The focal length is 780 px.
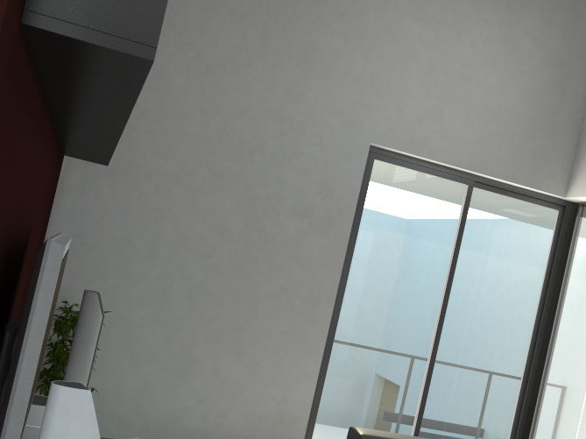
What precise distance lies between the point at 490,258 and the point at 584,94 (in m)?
1.66

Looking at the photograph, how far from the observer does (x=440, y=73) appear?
6410 millimetres

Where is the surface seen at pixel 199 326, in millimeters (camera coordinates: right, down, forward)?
(-711, 812, 5886)

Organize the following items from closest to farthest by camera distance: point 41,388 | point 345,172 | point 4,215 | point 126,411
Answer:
point 4,215 < point 41,388 < point 126,411 < point 345,172

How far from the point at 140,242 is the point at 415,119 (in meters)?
2.41

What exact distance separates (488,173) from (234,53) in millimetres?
2331

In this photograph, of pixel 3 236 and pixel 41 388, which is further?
pixel 41 388

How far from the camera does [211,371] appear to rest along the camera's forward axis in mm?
5910

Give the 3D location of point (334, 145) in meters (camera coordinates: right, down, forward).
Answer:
(0.33, -0.58, 6.17)

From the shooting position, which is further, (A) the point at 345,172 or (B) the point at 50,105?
(A) the point at 345,172

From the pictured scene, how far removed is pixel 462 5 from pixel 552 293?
2597mm

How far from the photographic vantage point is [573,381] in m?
6.26

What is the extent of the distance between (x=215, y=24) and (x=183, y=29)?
0.25 meters

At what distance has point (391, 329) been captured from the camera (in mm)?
6405

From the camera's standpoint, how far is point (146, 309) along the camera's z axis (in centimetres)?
579

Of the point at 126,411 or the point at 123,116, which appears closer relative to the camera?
the point at 123,116

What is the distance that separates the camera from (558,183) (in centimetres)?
670

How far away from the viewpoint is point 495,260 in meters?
6.68

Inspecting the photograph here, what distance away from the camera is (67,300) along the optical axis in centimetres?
564

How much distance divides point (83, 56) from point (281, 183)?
4.11 m

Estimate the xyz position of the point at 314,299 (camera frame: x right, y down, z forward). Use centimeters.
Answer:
(17, 63, 613)

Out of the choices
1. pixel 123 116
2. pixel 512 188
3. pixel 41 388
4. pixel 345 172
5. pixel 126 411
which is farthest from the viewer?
pixel 512 188

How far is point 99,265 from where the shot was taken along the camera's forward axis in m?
5.70
